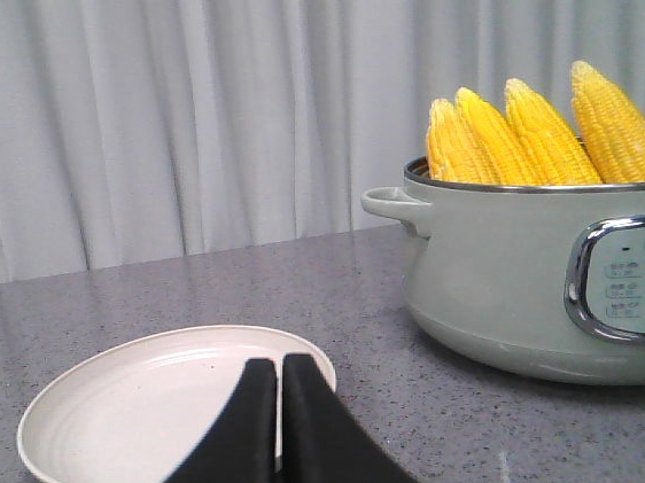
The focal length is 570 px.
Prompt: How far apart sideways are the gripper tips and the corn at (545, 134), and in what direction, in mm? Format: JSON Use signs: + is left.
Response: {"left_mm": -230}

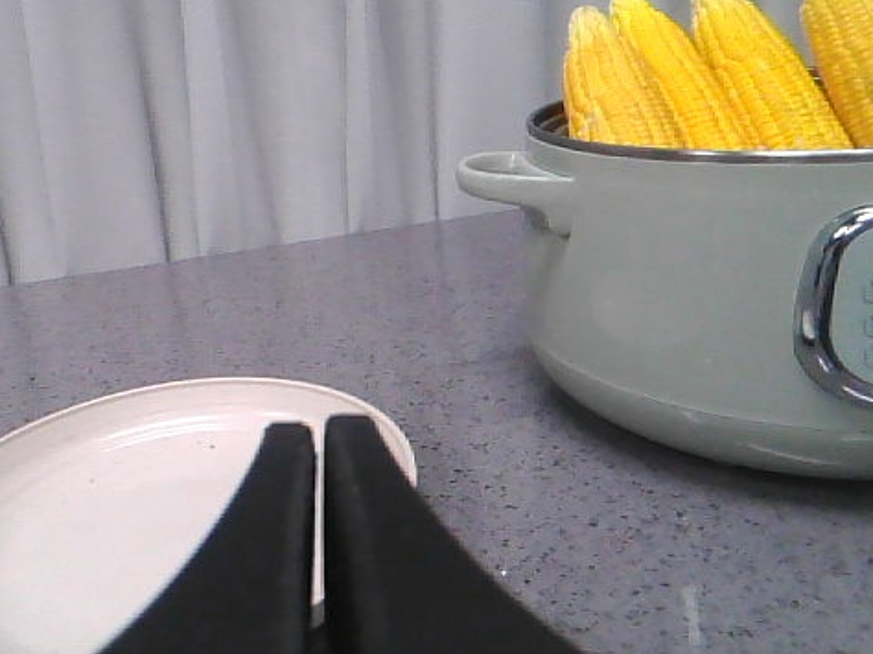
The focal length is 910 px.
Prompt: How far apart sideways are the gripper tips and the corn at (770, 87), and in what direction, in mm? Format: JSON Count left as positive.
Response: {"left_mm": -234}

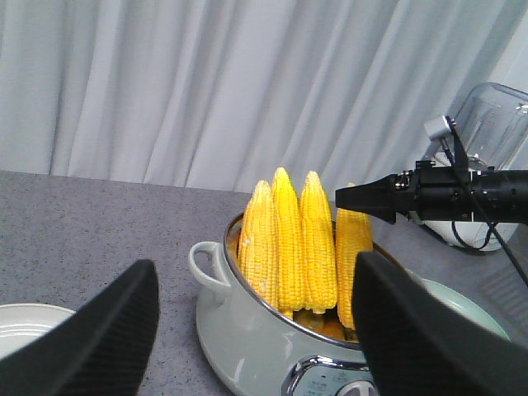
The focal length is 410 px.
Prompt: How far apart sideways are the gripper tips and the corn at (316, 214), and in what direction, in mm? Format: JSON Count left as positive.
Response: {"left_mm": -86}

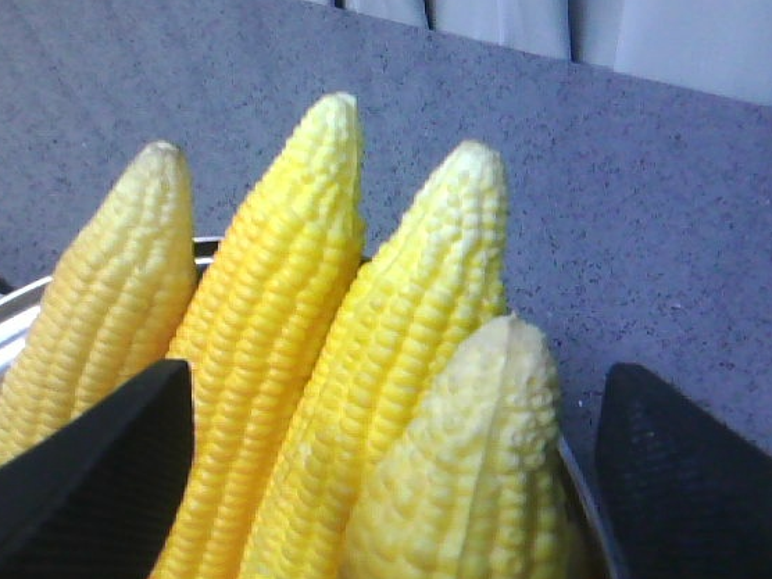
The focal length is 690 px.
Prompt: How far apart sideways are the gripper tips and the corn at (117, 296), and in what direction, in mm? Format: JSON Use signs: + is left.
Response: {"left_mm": 79}

